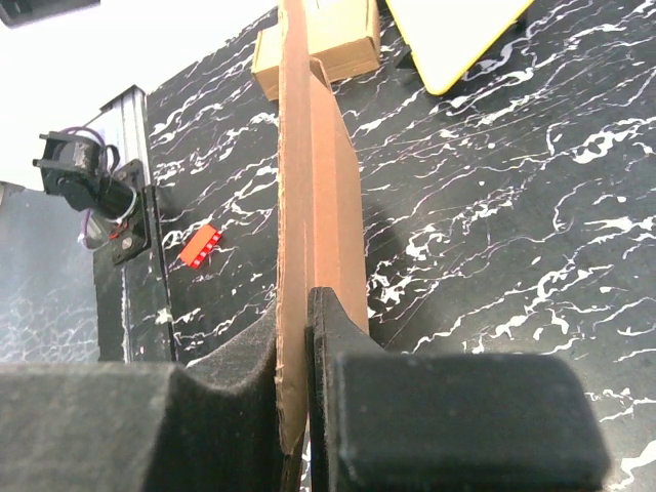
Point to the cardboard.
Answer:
(314, 196)

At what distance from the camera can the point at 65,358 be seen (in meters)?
0.577

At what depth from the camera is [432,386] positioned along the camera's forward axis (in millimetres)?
33

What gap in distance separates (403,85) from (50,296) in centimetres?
63.7

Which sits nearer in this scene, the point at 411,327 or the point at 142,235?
the point at 411,327

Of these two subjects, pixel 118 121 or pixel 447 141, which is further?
pixel 118 121

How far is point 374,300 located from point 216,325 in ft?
0.660

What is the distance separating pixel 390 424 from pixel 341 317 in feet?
0.243

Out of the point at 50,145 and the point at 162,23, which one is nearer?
the point at 50,145

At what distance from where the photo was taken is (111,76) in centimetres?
77.9

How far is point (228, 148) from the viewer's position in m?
0.621

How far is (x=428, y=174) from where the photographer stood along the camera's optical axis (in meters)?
0.462

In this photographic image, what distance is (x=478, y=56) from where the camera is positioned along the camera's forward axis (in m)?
0.431

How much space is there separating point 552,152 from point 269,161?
14.01 inches

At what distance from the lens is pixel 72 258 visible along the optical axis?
0.669 metres

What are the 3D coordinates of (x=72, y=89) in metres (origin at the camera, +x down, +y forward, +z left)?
(-0.312, 0.777, 0.500)

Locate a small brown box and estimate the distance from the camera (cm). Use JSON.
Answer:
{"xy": [328, 42], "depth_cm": 54.8}

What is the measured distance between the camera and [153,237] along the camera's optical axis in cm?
60.6

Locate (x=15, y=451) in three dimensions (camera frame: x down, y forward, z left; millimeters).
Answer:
(15, 30, 23)
